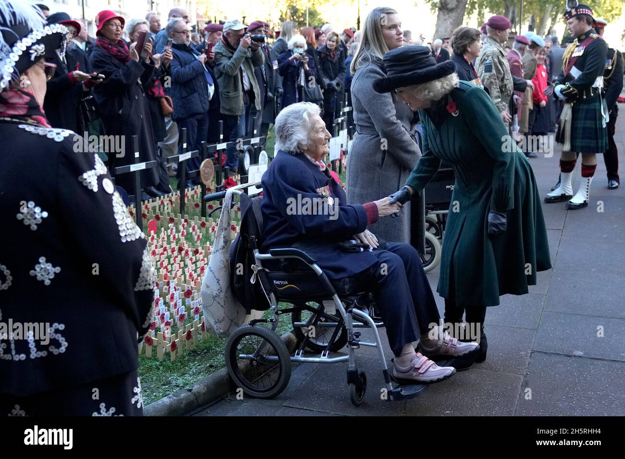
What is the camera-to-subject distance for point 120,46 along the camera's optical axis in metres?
7.66

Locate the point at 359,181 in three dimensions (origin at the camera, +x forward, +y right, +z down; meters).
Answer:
(5.23, 0.34, -0.35)

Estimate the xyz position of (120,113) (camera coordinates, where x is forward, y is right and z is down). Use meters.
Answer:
(7.61, -2.03, -1.23)

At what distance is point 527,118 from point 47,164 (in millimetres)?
10913

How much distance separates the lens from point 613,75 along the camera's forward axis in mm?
8664

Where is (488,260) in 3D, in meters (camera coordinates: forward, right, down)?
(3.92, 0.96, 0.17)

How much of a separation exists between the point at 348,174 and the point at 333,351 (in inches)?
60.1

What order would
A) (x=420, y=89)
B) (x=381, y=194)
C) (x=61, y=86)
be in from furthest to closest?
(x=61, y=86)
(x=381, y=194)
(x=420, y=89)

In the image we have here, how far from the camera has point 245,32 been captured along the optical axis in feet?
31.3

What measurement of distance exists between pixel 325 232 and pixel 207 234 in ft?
10.4

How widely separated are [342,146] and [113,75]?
368cm

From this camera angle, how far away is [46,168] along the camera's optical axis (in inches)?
72.2

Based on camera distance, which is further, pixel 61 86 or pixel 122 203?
pixel 61 86

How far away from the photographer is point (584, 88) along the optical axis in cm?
819

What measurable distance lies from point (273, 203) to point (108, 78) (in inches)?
168

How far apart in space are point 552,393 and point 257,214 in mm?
1879

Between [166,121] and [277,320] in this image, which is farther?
[166,121]

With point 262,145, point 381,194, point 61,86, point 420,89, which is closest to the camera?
point 420,89

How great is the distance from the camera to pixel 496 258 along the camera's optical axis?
397 cm

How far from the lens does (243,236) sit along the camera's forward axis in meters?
3.93

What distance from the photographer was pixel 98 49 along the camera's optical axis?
7.54m

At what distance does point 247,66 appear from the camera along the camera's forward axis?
990 centimetres
